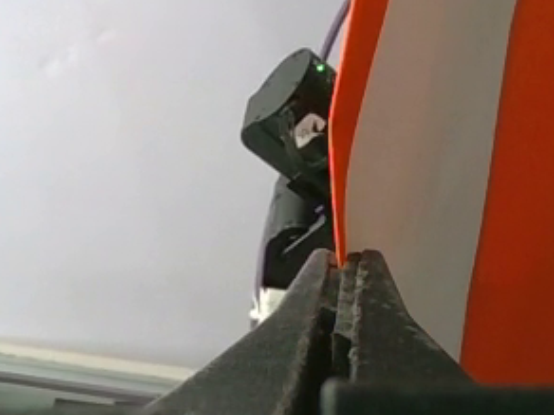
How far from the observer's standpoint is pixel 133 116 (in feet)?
3.05

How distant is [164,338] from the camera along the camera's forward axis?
1032 mm

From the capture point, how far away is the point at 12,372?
102.5 cm

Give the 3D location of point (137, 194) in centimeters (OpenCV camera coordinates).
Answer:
(-15.4, -1.6, 96.3)

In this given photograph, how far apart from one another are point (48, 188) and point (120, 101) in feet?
0.44

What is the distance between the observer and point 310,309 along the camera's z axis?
109mm

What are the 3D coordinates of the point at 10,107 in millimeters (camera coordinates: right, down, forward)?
(-287, -111, 939)

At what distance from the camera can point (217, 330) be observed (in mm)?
1026

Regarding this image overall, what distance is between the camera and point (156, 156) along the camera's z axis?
3.096 ft

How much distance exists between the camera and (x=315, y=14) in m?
0.87

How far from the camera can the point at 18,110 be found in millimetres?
939

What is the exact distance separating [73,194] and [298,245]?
19.28 inches

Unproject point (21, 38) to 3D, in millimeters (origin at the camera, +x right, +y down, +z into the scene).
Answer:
(-268, -181, 909)

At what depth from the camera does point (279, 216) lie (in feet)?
1.85

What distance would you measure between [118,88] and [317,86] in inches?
18.71

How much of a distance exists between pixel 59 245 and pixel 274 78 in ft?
1.81

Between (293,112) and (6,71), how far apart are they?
0.53 meters

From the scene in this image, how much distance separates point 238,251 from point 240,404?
90.2 cm
